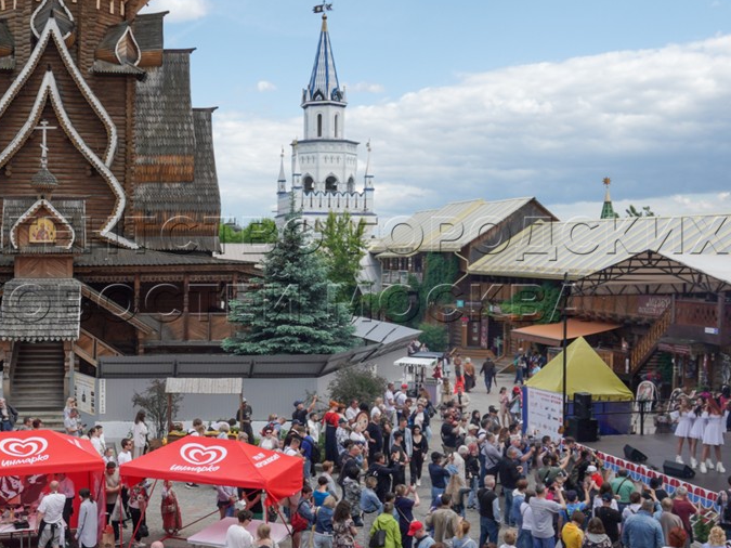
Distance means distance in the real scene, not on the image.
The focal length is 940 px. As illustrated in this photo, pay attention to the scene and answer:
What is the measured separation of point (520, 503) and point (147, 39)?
91.5ft

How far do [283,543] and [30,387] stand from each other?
12984 millimetres

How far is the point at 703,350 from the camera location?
3269 centimetres

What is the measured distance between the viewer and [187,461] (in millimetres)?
13858

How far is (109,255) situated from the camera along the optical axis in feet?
103

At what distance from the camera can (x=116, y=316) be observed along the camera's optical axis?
2788 centimetres

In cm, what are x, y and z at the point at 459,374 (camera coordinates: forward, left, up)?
(3461, -309, -356)

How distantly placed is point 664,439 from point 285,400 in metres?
9.89

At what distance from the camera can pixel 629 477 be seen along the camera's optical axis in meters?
18.2

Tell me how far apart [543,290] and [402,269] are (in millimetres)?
18058

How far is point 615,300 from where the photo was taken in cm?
3745

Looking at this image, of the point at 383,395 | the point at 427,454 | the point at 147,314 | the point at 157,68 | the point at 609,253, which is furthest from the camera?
the point at 609,253

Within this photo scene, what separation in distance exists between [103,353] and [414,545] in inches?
545

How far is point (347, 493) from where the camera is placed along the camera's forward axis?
14986 mm

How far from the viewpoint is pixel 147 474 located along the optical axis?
13690 millimetres

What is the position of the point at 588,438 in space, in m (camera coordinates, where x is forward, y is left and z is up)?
(24.84, -5.33, -4.08)

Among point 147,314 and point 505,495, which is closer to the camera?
point 505,495

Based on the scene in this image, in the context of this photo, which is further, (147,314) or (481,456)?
(147,314)

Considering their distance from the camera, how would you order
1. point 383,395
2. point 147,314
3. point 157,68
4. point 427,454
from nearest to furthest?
point 427,454
point 383,395
point 147,314
point 157,68

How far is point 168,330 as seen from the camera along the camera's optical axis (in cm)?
2907

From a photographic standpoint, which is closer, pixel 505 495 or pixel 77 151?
pixel 505 495

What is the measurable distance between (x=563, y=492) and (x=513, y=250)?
110 feet

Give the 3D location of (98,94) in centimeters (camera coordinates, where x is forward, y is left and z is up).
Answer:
(3362, 1000, 667)
